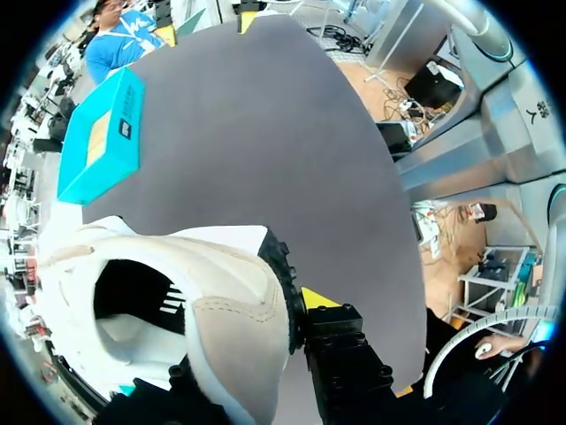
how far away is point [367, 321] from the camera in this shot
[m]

0.376

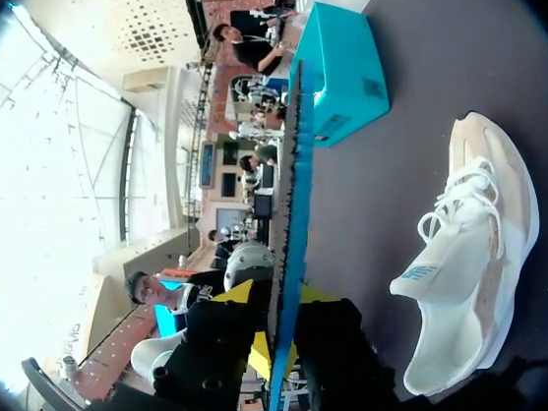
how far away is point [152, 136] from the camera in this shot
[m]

6.906

